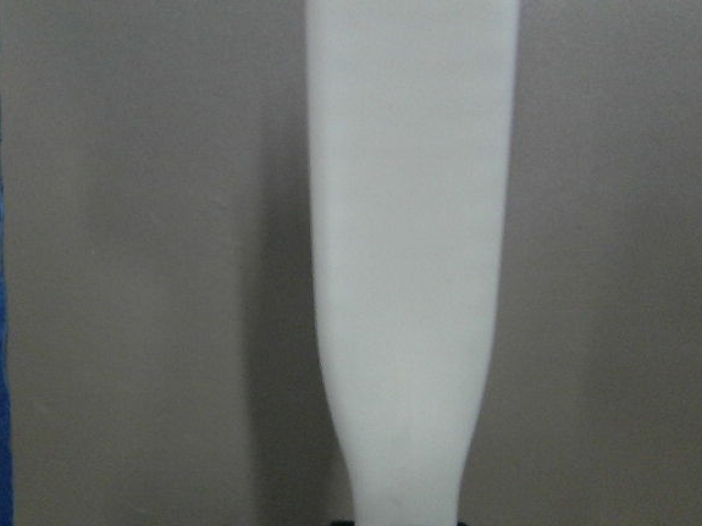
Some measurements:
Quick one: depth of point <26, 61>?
Estimated at 256 millimetres.
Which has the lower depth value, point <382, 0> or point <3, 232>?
Point <382, 0> is closer to the camera.
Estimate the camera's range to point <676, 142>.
I'd estimate 251 millimetres.
